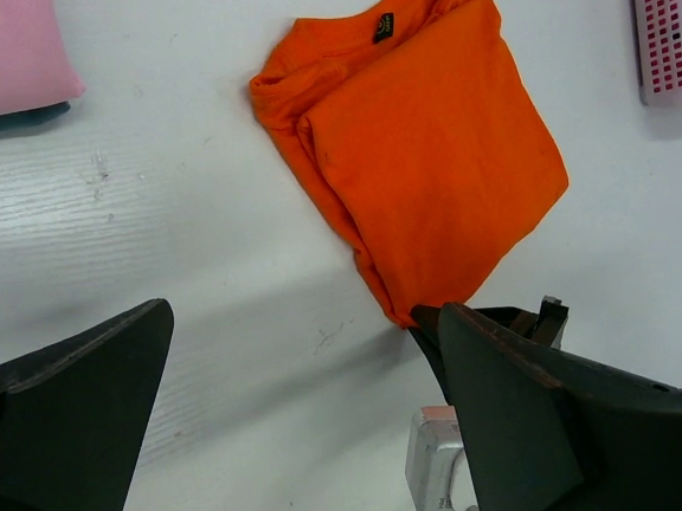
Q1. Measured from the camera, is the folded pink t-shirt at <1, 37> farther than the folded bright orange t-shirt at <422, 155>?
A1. no

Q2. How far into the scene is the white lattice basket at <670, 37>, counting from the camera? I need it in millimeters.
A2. about 531 mm

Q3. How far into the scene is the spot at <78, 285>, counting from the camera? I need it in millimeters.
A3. about 223 mm

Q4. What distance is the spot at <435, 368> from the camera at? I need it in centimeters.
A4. about 30.1 cm

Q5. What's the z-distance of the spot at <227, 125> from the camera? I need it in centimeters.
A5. about 26.9 cm

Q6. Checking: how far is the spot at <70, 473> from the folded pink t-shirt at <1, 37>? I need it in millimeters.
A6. about 154 mm

